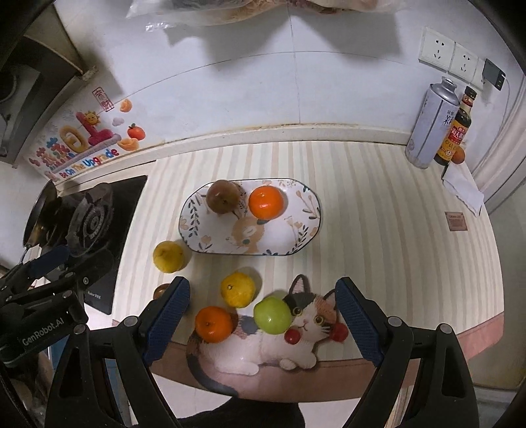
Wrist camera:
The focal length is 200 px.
Query: After turning the image a quarter turn counterclockwise, would the orange at 265,201 sit above or below the yellow citrus?
Result: above
Query: From the camera's viewpoint, on which side of the orange at 265,201 is the yellow citrus located: left or right?
Result: left
